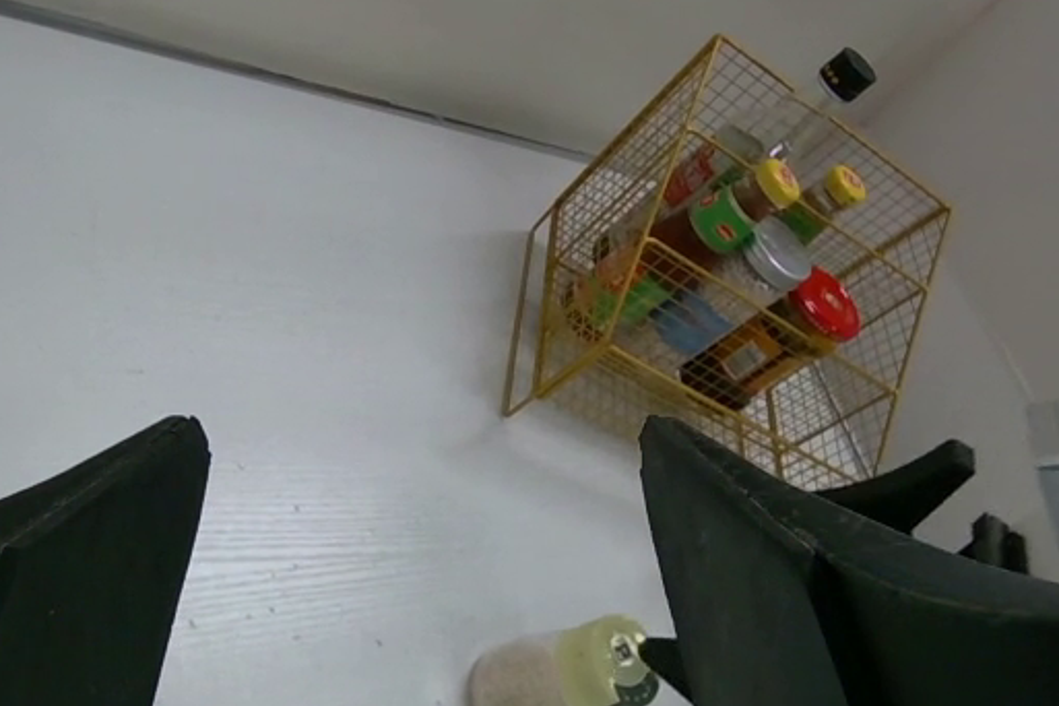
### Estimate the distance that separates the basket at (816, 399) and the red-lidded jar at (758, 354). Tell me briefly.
Estimated: 0.282 metres.

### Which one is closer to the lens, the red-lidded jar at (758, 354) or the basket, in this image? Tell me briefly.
The red-lidded jar.

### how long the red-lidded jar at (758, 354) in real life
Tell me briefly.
Probably 0.133 metres.

